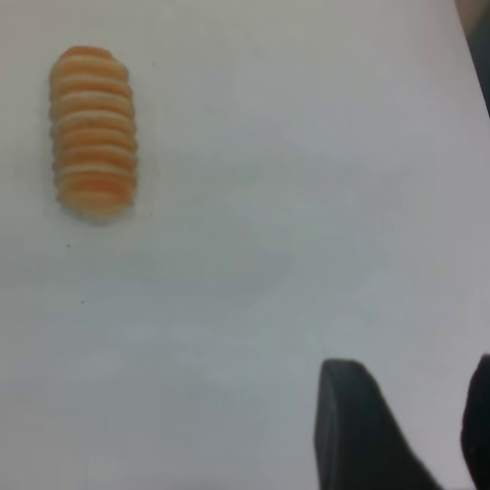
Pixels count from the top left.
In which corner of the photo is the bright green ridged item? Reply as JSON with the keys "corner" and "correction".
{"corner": "upper left", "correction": "The ridged item is orange-tan, not bright green."}
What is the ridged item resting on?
It is resting on a pale, whitish surface.
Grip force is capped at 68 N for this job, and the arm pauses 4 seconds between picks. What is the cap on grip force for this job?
The grip force is capped at 68 N.
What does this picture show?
A ridged, orange-tan item that looks like a piece of bread or pastry lies on a pale surface, with dark gripper fingers showing at the lower right.
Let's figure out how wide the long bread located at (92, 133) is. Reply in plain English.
6.3 cm, roughly.
